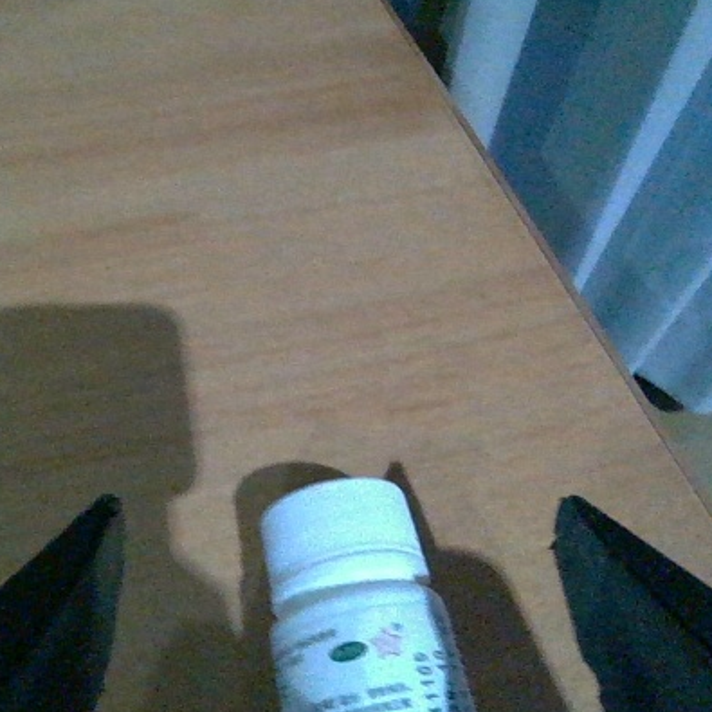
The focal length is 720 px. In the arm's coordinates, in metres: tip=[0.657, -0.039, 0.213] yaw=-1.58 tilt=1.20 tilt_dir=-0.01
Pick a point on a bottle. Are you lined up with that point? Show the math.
Bottle: at (357, 644)
Where the gripper would land if lowered straight down: (323, 586)
Gap right in the image ≈ 0.005 m
Gap up in the image ≈ -0.009 m
Image right, in the arm's axes = (cos(yaw), sin(yaw)) = (cos(-1.58), sin(-1.58)) = (-0.009, -1.000)
Image up, in the arm's axes = (-sin(yaw), cos(yaw)) = (1.000, -0.009)
Move = gap right × image right + gap up × image up = 0.005 × (-0.009, -1.000) + (-0.009) × (1.000, -0.009) = (-0.009, -0.005) m
Target = tip + move = (0.657, -0.039) + (-0.009, -0.005) = (0.648, -0.044) m
Distance to move = √((-0.009)² + (-0.005)²) = 0.010 m
Lined up (within 0.02 m)? 0.010 < 0.02, so yes
